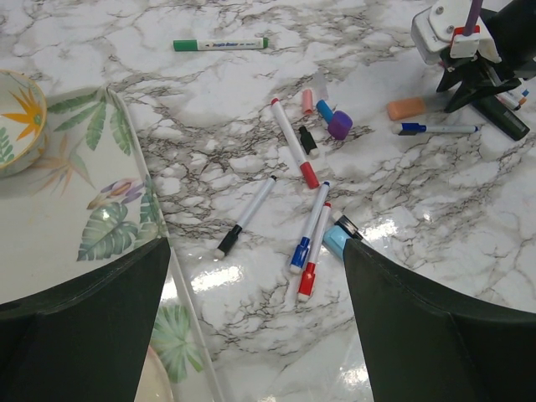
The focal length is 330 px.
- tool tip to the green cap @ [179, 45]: 0.37 metres
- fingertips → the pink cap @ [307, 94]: 0.31 metres
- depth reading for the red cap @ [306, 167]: 0.38 metres
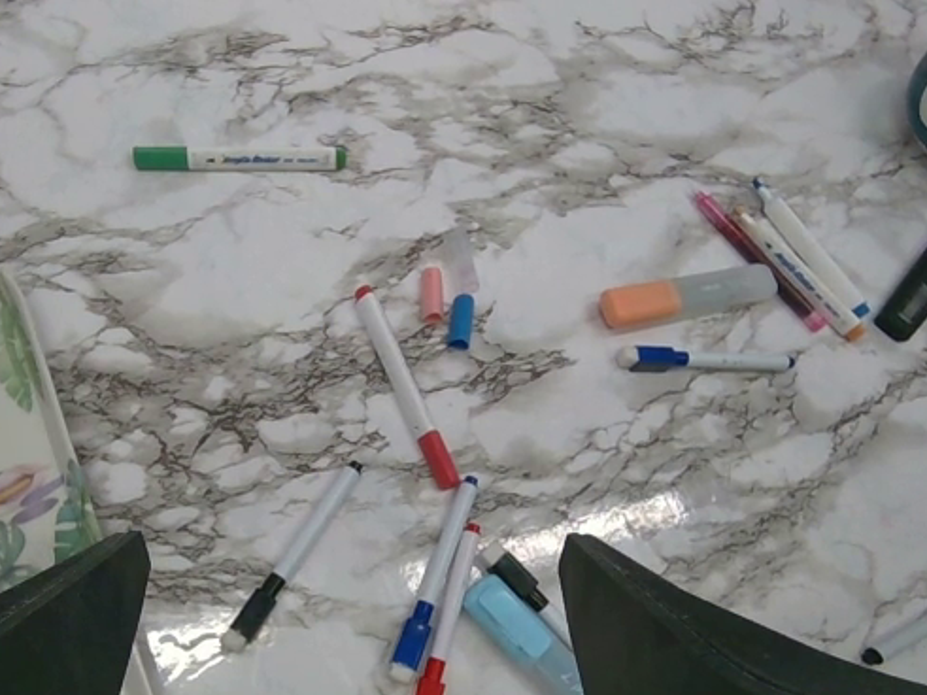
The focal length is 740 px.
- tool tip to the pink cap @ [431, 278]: 0.30 metres
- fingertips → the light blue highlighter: 0.23 metres
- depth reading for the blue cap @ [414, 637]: 0.36 metres
